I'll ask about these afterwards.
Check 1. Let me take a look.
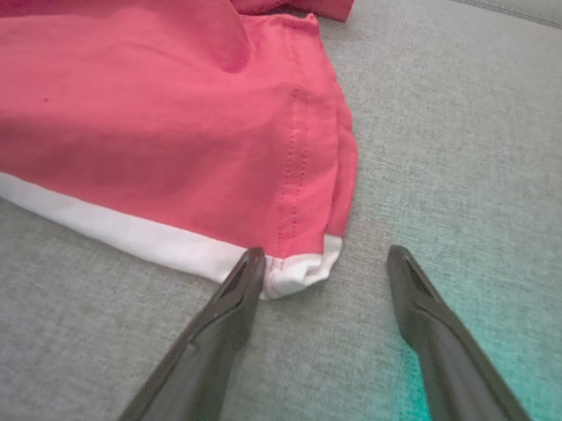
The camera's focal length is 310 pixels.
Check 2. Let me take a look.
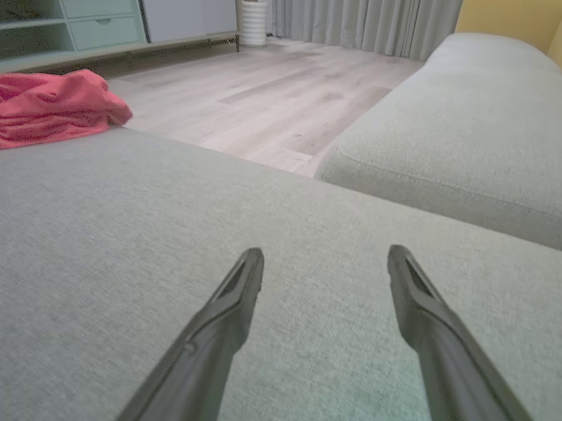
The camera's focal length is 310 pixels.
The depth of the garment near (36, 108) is 37.7 cm.
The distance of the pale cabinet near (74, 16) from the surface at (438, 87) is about 194.3 cm.
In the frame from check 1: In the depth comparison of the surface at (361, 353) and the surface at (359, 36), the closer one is the surface at (361, 353).
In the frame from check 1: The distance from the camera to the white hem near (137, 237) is 10.6 cm.
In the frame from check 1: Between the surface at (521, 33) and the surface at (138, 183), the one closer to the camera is the surface at (138, 183).
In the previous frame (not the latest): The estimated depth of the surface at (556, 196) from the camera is 11.2 cm.
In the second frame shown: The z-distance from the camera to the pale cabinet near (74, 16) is 177.2 cm.
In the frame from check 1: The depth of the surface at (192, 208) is 10.8 cm.
